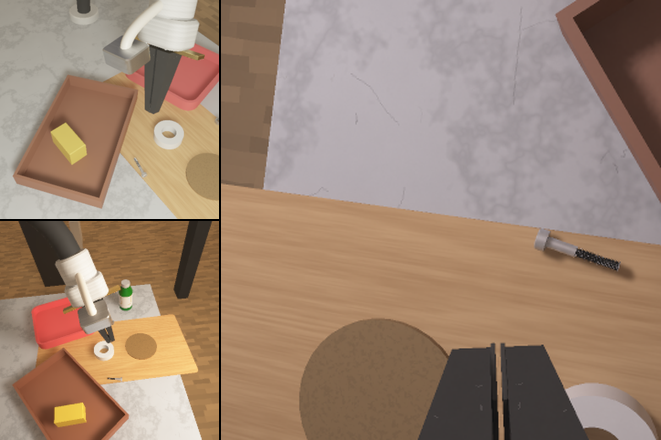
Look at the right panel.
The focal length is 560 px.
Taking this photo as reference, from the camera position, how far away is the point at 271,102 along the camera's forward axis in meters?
1.238

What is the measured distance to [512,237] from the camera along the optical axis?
29.6 centimetres

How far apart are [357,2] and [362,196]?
0.110m

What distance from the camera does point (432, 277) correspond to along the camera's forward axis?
312mm

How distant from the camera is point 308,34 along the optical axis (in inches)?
13.06

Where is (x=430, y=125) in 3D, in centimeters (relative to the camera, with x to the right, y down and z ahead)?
(-0.6, -5.3, 31.1)

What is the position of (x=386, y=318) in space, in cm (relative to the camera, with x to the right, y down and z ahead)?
(-3.1, 5.6, 32.1)

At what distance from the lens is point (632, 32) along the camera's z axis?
27.0 cm

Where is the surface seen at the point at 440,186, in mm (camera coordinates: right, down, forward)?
(0, -19, 310)

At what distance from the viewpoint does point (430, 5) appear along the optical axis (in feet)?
1.010

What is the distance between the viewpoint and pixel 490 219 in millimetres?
302

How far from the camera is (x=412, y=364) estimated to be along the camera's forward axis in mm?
313

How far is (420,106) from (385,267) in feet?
0.303

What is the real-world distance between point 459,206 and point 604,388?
0.401 feet

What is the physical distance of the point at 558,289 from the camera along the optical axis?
11.41 inches
